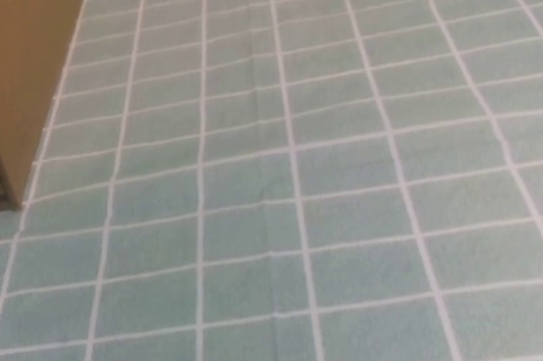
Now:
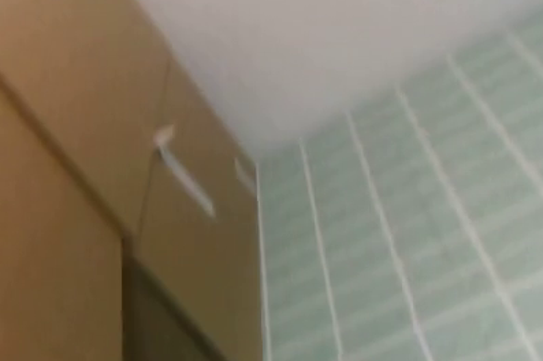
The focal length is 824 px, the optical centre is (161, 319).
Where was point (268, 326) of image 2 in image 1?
[48, 135]
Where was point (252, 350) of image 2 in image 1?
[20, 150]
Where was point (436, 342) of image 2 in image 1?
[215, 185]
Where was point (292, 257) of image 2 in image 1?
[96, 74]
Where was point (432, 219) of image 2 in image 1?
[251, 70]
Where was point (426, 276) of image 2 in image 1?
[225, 122]
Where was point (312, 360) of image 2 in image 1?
[83, 177]
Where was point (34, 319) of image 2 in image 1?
out of view
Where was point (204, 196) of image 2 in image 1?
out of view
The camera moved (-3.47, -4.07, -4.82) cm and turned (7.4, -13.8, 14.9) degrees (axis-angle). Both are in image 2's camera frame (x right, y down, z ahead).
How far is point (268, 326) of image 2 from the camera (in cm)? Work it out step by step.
Same point in image 1: (48, 135)
Lens distortion: small
Corrected for the turn = (48, 135) rotated by (-7.4, 13.8, -14.9) degrees = (217, 253)
Parallax in y = 253 - 326 = -73 px
Pixels from centre = 253 - 319 = -66 px
Depth = (focal length * move down - pixels from centre * move ahead) / parallax = (824 * (-4.07) - (-66) * (-4.82)) / (-73) = (-3353.68 - 318.12) / (-73) = -3671.8 / (-73) = 50.3 cm
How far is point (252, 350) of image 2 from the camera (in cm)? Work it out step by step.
Same point in image 1: (20, 150)
Lens distortion: small
Corrected for the turn = (20, 150) rotated by (-7.4, 13.8, -14.9) degrees = (195, 275)
Parallax in y = 275 - 350 = -75 px
Pixels from centre = 275 - 319 = -44 px
Depth = (focal length * move down - pixels from centre * move ahead) / parallax = (824 * (-4.07) - (-44) * (-4.82)) / (-75) = (-3353.68 - 212.08) / (-75) = -3565.76 / (-75) = 47.5 cm
